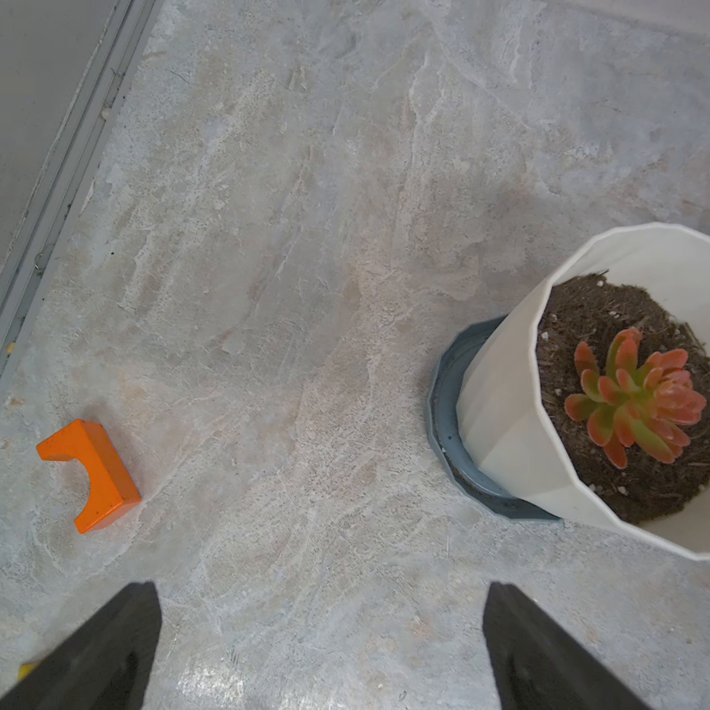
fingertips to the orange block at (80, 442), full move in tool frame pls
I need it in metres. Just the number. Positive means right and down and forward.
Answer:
(-0.152, 0.061, 0.142)
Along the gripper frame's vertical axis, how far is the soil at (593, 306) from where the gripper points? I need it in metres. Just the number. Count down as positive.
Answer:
-0.019
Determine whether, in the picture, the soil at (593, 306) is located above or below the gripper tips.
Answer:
above
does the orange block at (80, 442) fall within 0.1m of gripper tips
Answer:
no
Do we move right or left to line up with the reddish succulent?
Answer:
right
